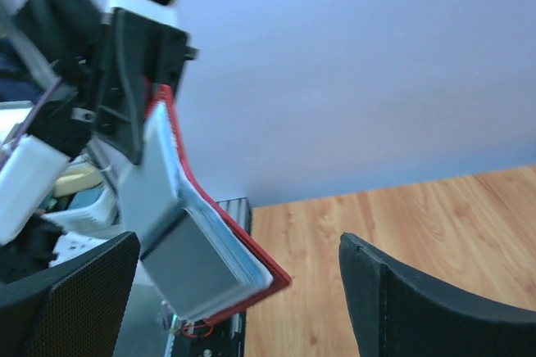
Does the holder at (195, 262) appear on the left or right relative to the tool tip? left
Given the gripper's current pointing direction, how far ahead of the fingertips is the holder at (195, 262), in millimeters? 25
